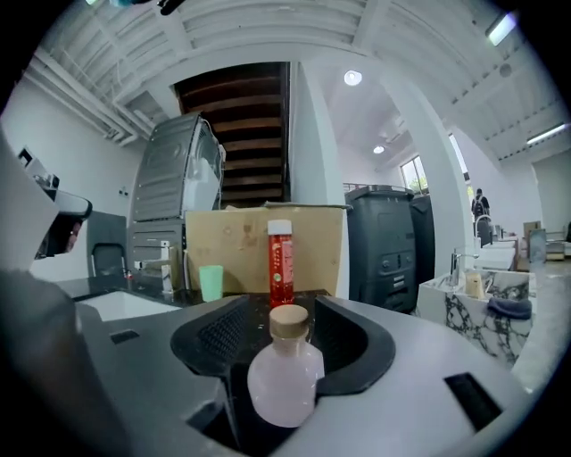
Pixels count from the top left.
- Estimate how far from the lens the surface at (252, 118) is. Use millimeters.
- 1395 millimeters
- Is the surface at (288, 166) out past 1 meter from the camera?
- yep
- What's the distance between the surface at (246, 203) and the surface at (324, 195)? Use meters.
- 1.961 meters
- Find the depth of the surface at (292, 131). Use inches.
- 66.3 inches
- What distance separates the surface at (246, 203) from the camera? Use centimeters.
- 240.2 centimeters
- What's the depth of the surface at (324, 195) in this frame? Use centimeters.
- 68.5 centimeters
